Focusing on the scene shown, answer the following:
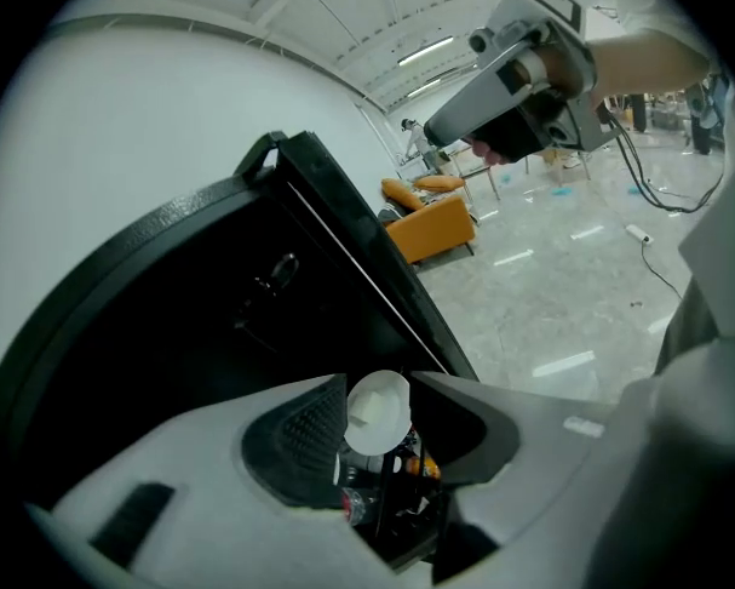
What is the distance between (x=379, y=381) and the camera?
1.086 ft

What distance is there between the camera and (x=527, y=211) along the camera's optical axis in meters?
1.347

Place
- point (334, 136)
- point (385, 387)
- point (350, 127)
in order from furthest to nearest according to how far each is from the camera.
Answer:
point (350, 127)
point (334, 136)
point (385, 387)

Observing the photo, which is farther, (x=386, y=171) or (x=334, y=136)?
(x=386, y=171)

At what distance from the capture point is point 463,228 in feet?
4.247

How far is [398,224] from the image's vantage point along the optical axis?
4.664ft

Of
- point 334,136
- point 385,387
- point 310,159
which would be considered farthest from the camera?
point 334,136

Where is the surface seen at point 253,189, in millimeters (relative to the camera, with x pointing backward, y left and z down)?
(-140, 107, -97)

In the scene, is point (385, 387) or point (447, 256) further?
point (447, 256)

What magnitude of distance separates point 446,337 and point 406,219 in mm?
1271

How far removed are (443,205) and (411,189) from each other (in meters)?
0.981

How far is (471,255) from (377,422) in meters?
1.575

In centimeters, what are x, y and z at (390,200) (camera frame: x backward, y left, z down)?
(-176.8, -23.9, -98.5)

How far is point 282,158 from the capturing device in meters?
0.142

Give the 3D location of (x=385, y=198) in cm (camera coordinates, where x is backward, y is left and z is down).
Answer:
(-181.5, -19.4, -103.9)

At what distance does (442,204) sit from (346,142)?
1150 mm

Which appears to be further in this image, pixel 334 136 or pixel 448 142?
pixel 334 136

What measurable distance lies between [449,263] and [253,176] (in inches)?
65.15

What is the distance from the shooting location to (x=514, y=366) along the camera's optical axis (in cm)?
73.6

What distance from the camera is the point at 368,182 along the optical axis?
1583mm

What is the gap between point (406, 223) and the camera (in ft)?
4.586

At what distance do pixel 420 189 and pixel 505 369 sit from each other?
2.048 metres

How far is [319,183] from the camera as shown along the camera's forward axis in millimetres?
164
